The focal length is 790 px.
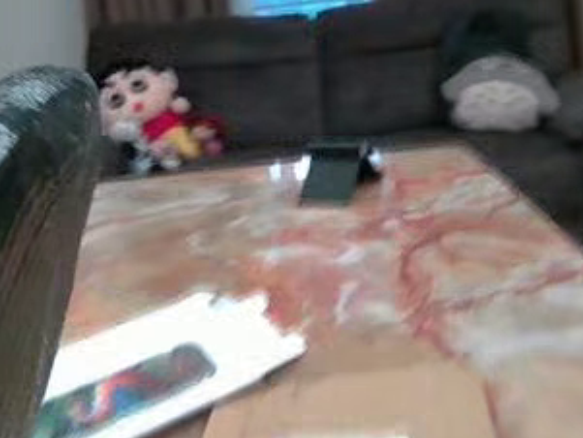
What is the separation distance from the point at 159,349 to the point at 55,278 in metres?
0.450

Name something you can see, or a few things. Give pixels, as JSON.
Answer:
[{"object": "sofa", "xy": [396, 68]}]

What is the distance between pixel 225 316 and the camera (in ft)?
1.830

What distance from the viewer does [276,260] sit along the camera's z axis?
2.463 ft

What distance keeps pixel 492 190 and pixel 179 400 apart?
529 millimetres

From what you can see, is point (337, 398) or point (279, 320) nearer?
point (337, 398)

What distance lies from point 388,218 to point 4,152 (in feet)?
2.580

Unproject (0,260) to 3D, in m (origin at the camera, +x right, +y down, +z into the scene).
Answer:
(-0.024, 0.003, 0.063)

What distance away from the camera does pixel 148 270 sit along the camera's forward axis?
30.25 inches

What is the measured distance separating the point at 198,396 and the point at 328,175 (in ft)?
1.581

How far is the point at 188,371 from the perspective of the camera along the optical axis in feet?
1.642

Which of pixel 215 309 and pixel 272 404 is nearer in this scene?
pixel 272 404

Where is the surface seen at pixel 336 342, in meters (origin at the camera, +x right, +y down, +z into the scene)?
(0.029, 0.085, 0.572)

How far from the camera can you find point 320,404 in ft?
1.566

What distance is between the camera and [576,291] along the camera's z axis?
2.018 feet

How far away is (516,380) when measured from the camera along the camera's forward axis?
501mm

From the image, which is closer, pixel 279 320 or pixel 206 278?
pixel 279 320

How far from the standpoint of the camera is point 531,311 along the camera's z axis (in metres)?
0.590
